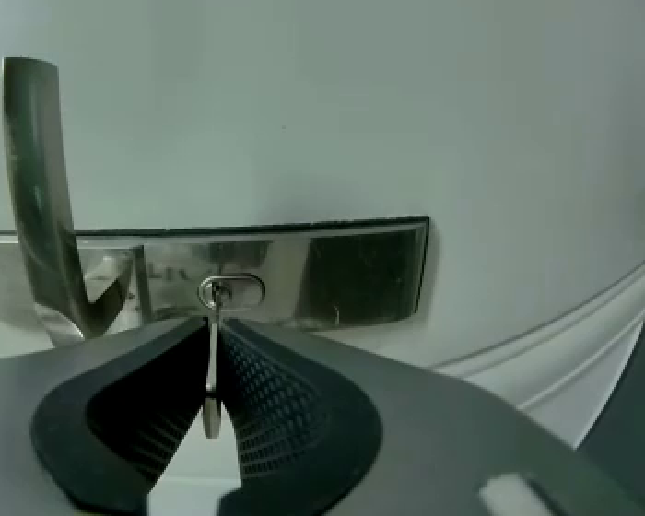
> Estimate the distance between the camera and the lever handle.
7.0 centimetres
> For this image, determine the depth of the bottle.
I can't see the bottle here.
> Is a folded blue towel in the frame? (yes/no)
no
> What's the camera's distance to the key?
10.4 centimetres
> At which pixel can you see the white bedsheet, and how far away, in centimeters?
I can't tell, because I don't see any white bedsheet.
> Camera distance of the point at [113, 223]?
12.1 centimetres
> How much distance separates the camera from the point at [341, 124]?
14.5 centimetres
